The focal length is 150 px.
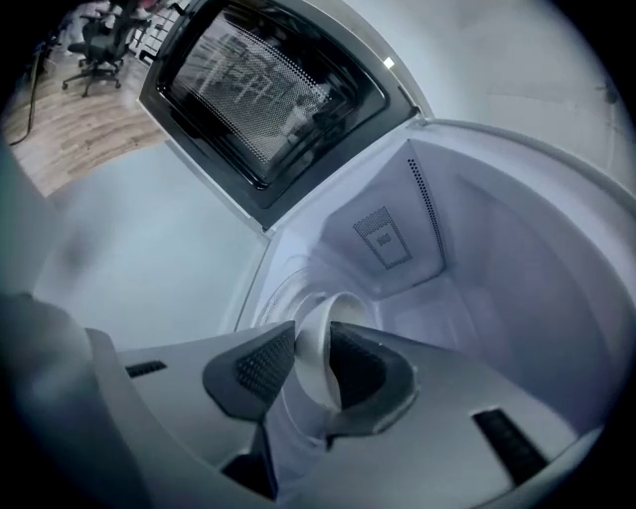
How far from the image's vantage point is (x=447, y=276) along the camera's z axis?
0.224 meters

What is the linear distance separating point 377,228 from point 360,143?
0.123 metres

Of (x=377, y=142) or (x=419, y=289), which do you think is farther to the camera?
(x=419, y=289)

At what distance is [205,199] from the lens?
16.7 centimetres

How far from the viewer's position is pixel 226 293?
0.144 meters

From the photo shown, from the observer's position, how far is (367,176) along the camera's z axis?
0.146m

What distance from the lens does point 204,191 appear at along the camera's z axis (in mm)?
170

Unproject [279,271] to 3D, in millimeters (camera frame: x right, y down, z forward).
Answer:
(-39, 21, 154)

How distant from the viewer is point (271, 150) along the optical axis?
6.22 inches

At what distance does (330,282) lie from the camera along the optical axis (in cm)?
21.0

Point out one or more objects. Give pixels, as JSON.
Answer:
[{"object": "white bowl", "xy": [316, 373]}]

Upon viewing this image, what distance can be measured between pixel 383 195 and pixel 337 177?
0.200ft

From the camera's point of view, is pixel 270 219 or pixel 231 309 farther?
pixel 270 219

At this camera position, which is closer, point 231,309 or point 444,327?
point 231,309

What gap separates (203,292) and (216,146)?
0.183 meters

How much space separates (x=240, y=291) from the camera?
0.159 m

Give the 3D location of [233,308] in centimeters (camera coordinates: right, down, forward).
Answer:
(-8.9, 6.1, 14.2)

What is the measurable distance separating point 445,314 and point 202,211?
1.328 ft
